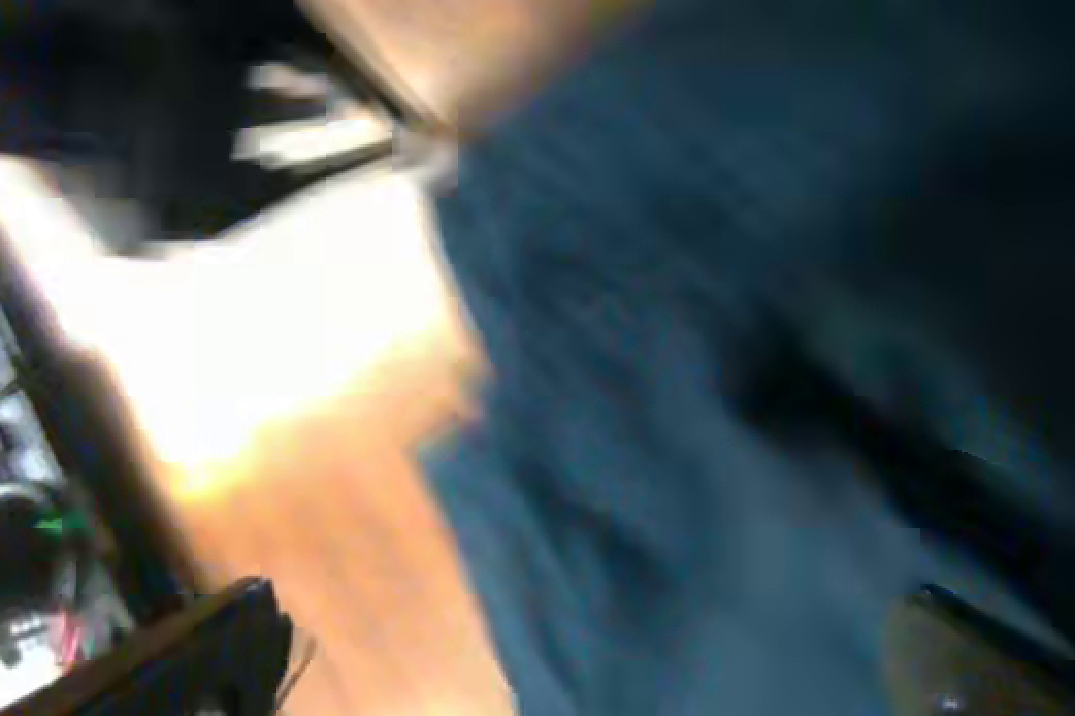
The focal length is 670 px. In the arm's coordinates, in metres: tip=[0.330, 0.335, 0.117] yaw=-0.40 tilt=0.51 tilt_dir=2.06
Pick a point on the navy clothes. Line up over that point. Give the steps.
Navy clothes: pixel (797, 372)
Spot straight below the gripper: (743, 445)
Error right in the picture ≈ 0.015 m
Error up in the picture ≈ 0.024 m
Picture right, in the arm's axes = (cos(yaw), sin(yaw)) = (cos(-0.40), sin(-0.40)) = (0.921, -0.389)
Picture up, in the arm's axes = (-sin(yaw), cos(yaw)) = (0.389, 0.921)
Move = error right · picture right + error up · picture up = 0.015 · (0.921, -0.389) + 0.024 · (0.389, 0.921) = (0.023, 0.016) m
New position = tip + move = (0.330, 0.335) + (0.023, 0.016) = (0.353, 0.351) m
Distance to move = √(0.023² + 0.016²) = 0.028 m
Lined up already (within 0.02 m)? 0.028 ≥ 0.02, so no
